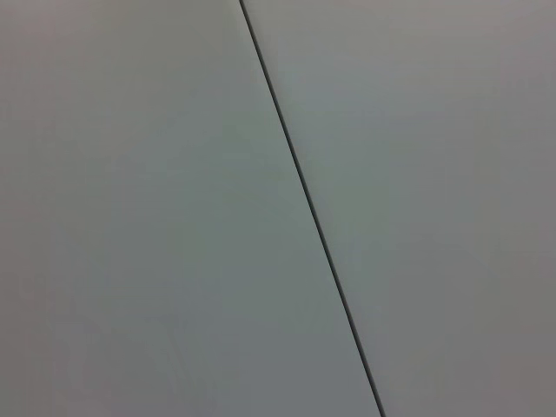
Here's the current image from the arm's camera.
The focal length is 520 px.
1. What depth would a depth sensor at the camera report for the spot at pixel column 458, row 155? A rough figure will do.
Approximately 45 centimetres
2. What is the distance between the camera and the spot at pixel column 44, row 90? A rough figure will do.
Approximately 44 centimetres
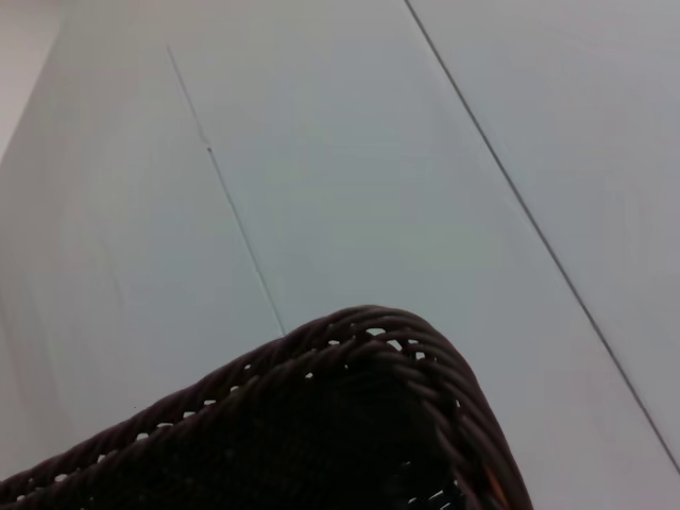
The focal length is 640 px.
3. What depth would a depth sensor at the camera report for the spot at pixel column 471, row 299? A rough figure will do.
Approximately 61 centimetres
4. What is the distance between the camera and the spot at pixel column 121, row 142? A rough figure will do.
Approximately 101 centimetres
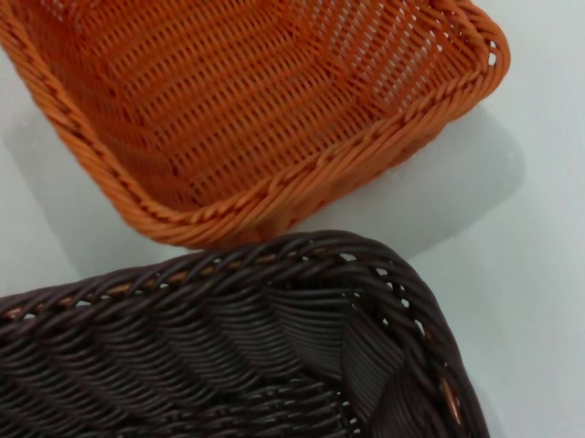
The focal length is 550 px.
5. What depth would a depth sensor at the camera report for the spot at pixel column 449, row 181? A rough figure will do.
Approximately 37 centimetres
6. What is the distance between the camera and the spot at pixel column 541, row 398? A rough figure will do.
Approximately 31 centimetres
